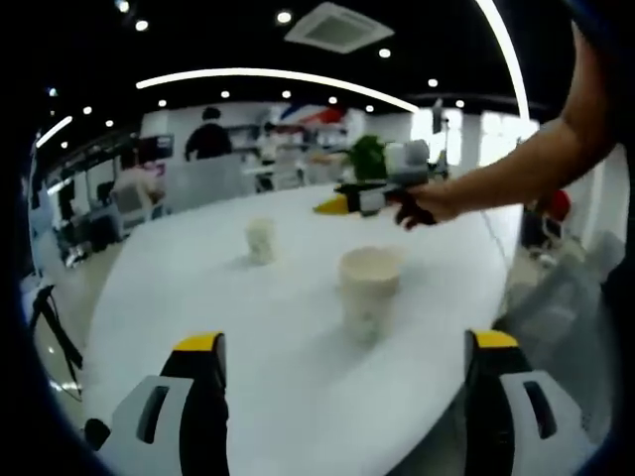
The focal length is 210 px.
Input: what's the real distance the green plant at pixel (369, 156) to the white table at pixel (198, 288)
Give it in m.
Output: roughly 0.705 m
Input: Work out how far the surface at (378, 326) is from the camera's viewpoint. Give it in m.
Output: roughly 0.238 m
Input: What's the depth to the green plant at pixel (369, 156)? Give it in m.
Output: roughly 0.752 m
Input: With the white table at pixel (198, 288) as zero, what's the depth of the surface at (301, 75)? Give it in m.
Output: roughly 2.680 m
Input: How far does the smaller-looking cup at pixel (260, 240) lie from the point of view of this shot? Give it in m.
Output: roughly 0.403 m
